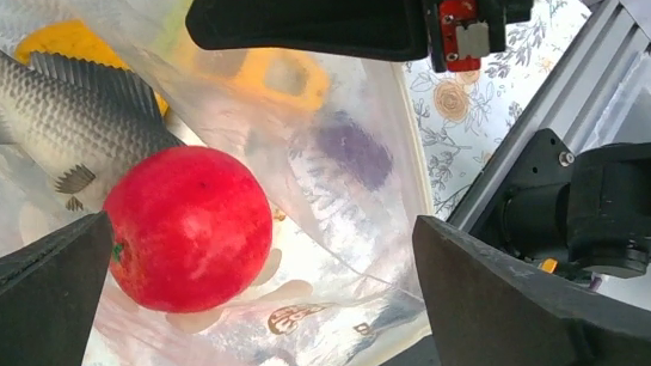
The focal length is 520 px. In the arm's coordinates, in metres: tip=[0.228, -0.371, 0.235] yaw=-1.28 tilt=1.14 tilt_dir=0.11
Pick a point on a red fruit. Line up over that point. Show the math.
Red fruit: at (189, 211)
Spot straight below the gripper: (201, 244)
Error right in the image ≈ -0.005 m
Error up in the image ≈ 0.013 m
Image right, in the arm's axes = (cos(yaw), sin(yaw)) = (cos(-1.28), sin(-1.28)) = (0.287, -0.958)
Image up, in the arm's axes = (-sin(yaw), cos(yaw)) = (0.958, 0.287)
Move = error right × image right + error up × image up = -0.005 × (0.287, -0.958) + 0.013 × (0.958, 0.287) = (0.011, 0.009) m
Goal = tip + move = (0.228, -0.371) + (0.011, 0.009) = (0.239, -0.362) m
Length of the move = √(0.011² + 0.009²) = 0.014 m
Lined up to begin with (within 0.02 m)? 0.014 < 0.02, so yes
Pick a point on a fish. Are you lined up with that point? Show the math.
Fish: at (66, 108)
Spot straight below the gripper: (201, 244)
Error right in the image ≈ -0.059 m
Error up in the image ≈ 0.069 m
Image right, in the arm's axes = (cos(yaw), sin(yaw)) = (cos(-1.28), sin(-1.28)) = (0.287, -0.958)
Image up, in the arm's axes = (-sin(yaw), cos(yaw)) = (0.958, 0.287)
Move = error right × image right + error up × image up = -0.059 × (0.287, -0.958) + 0.069 × (0.958, 0.287) = (0.049, 0.076) m
Goal = tip + move = (0.228, -0.371) + (0.049, 0.076) = (0.277, -0.295) m
Length of the move = √(0.049² + 0.076²) = 0.090 m
Lined up (within 0.02 m)? 0.090 ≥ 0.02, so no
